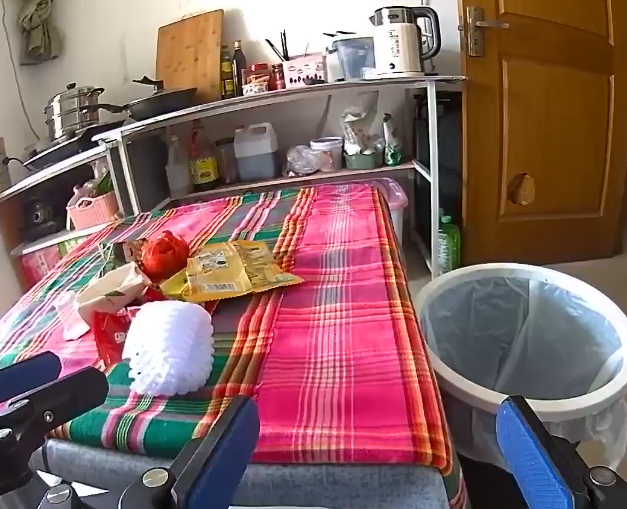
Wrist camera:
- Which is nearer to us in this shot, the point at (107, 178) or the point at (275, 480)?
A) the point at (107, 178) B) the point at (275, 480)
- B)
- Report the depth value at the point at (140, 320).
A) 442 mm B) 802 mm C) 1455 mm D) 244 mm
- D)
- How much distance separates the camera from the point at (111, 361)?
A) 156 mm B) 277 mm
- B)
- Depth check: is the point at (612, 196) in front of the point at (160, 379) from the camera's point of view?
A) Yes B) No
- B)
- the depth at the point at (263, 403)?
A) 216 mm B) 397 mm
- A)
